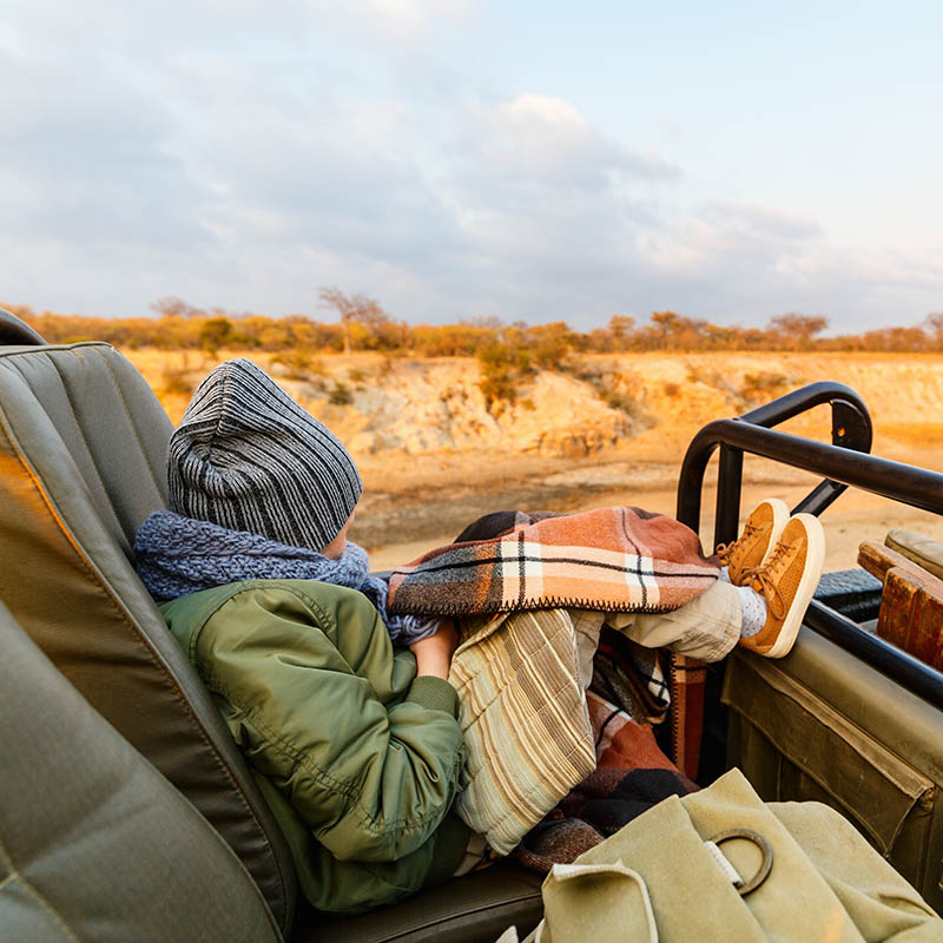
the tan suede sneaker seen at (787, 585) width estimate	9 cm
the tan suede sneaker seen at (787, 585) length	20 cm
true width of the metal ring on bag seen at (762, 848)	5 cm
depth at the tan suede sneaker seen at (787, 585)	127 cm
